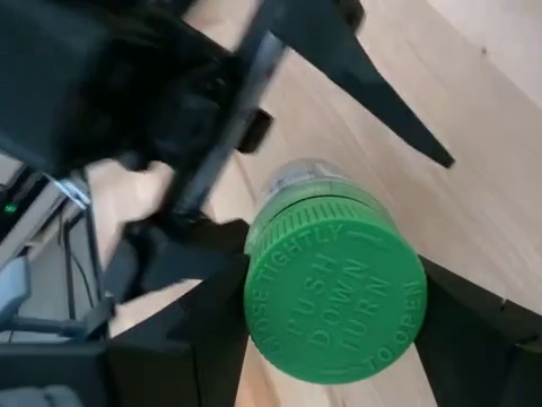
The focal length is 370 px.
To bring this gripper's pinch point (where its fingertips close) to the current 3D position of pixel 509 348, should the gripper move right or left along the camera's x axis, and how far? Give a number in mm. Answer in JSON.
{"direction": "right", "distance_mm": 23}

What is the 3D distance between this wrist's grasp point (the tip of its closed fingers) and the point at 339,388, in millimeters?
156

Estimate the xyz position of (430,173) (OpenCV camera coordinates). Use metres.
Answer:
(0.099, -0.018, 0.219)

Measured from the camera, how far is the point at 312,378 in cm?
8.8

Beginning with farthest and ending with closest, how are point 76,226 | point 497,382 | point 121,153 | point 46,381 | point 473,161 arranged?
point 76,226
point 473,161
point 121,153
point 497,382
point 46,381

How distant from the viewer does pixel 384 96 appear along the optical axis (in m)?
0.124

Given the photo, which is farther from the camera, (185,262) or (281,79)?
(281,79)

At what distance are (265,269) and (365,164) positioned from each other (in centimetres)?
18.5

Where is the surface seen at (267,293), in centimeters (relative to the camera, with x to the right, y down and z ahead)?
(-0.1, 2.0, 8.3)

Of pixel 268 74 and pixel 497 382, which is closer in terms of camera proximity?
pixel 497 382

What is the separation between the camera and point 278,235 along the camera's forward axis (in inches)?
3.22

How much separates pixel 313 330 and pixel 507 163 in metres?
0.171

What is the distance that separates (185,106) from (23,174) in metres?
0.573

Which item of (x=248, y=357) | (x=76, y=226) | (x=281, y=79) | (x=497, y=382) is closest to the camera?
(x=497, y=382)

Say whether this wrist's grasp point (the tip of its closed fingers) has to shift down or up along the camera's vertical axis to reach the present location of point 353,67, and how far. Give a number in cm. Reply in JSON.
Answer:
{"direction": "up", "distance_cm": 6.6}

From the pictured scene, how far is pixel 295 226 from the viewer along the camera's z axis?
8.0 centimetres

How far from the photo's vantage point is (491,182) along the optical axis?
197 millimetres

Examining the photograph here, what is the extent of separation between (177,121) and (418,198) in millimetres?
152

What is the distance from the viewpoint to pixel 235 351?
83mm

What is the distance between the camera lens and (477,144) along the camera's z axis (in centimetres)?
20.6

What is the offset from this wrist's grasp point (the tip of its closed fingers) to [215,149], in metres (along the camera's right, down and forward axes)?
(-0.040, -0.042, 0.051)

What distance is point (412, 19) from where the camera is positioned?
25.0 cm

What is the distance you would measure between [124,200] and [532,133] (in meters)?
0.396

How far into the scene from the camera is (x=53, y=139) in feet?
0.366

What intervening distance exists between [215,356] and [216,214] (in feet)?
0.873

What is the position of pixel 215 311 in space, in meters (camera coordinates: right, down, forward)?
(-0.011, 0.020, 0.070)
